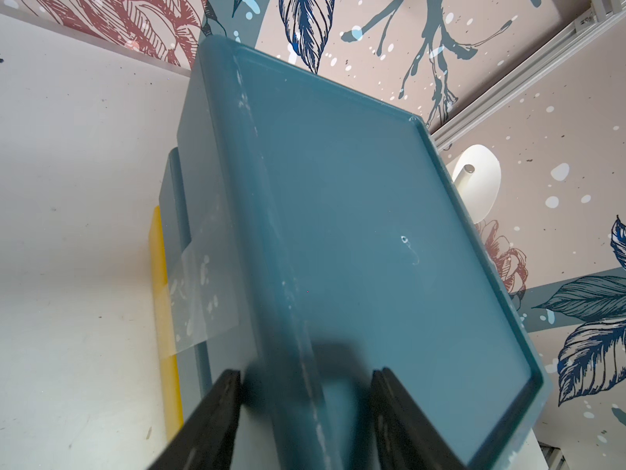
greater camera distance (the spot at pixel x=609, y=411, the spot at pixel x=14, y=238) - the spot at pixel x=609, y=411
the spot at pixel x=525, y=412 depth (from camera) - 14.4cm
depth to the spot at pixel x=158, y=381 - 23.9cm
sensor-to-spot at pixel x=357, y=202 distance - 14.1cm
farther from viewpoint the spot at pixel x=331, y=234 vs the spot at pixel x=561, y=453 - the spot at pixel x=561, y=453
